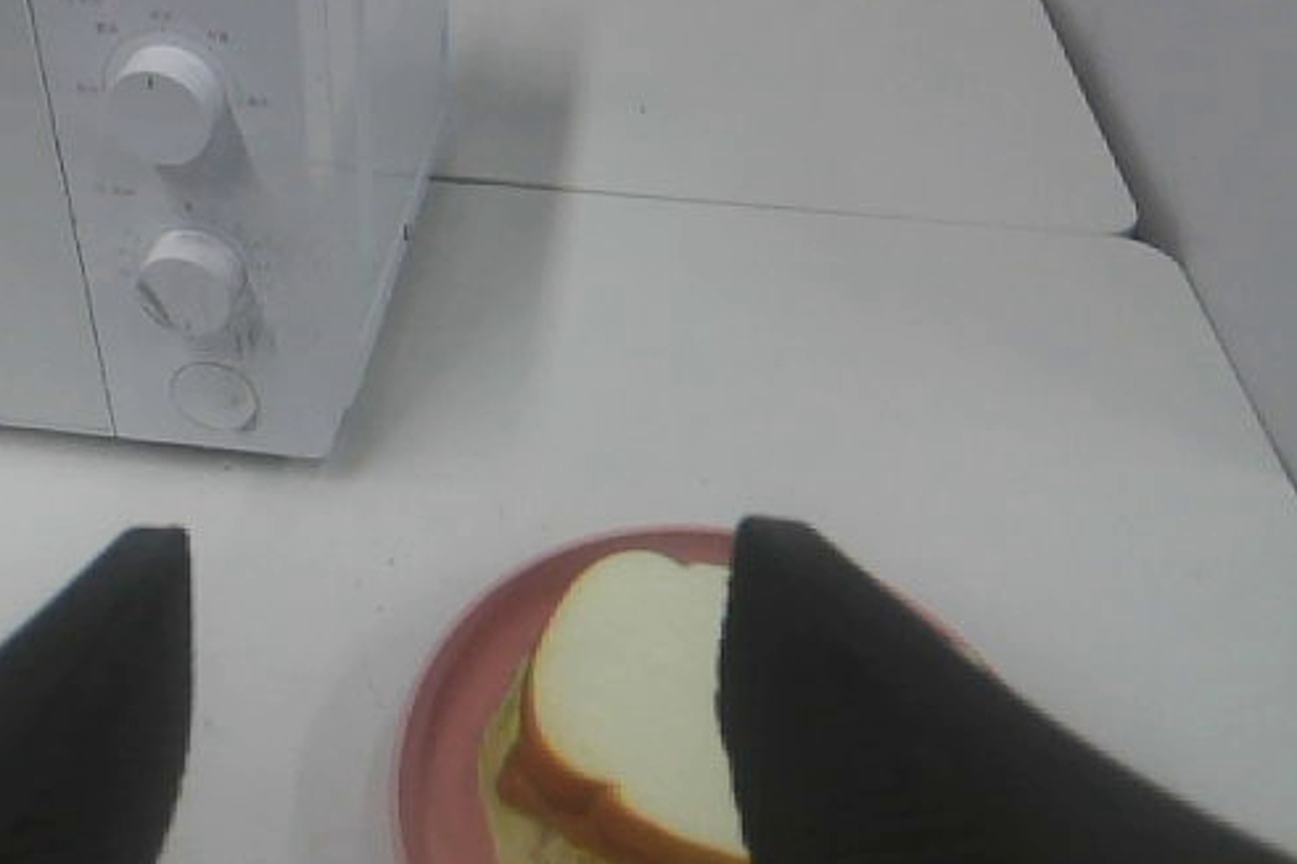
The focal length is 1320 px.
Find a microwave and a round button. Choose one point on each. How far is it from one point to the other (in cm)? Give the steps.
Microwave: pixel (30, 6), depth ~ 43.9 cm
Round button: pixel (167, 88), depth ~ 42.8 cm
Gap across the image ~ 5.5 cm
Depth gap = 43.9 - 42.8 = 1.1 cm
Straight-line distance = sqrt(gap across the image**2 + depth gap**2) = sqrt(5.5**2 + 1.1**2) = 5.6 cm
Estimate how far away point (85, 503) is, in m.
0.54
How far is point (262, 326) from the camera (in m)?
0.50
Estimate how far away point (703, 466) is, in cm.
56.3
